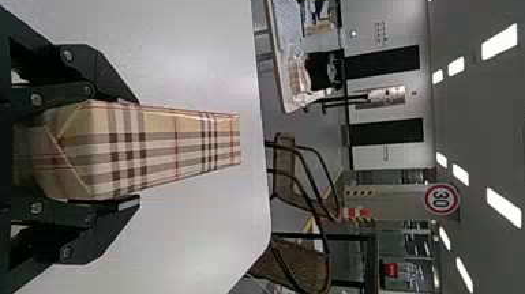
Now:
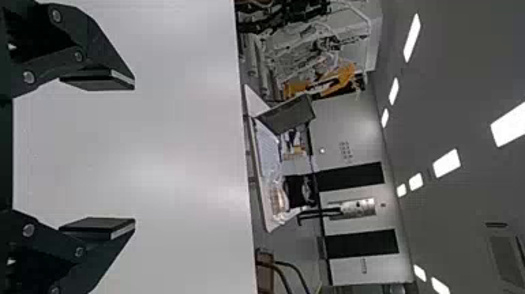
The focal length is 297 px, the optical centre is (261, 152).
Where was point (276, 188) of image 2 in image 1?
[296, 65]
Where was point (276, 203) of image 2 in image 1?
[295, 82]
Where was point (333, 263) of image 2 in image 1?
[355, 150]
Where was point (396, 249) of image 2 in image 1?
[421, 138]
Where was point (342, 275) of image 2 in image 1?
[364, 161]
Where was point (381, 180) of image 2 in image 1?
[416, 66]
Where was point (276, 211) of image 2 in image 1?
[295, 91]
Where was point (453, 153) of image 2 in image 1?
[510, 29]
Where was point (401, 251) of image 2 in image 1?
[426, 139]
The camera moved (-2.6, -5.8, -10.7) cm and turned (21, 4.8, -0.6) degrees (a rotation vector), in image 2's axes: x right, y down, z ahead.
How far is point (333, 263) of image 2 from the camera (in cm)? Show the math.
Same point in image 1: (355, 150)
Lens distortion: small
With the camera's turn undone = (355, 150) rotated by (-21, -4.8, 0.6) degrees = (333, 263)
Disparity in x = 333 - 333 = 0 px, too small to triangulate
Estimated depth ~ 845.9 cm
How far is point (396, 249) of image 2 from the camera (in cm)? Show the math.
Same point in image 1: (421, 138)
Lens distortion: small
With the camera's turn undone = (421, 138) rotated by (-21, -4.8, 0.6) degrees = (397, 250)
Disparity in x = 397 - 396 = 1 px, too small to triangulate
Estimated depth ~ 814.9 cm
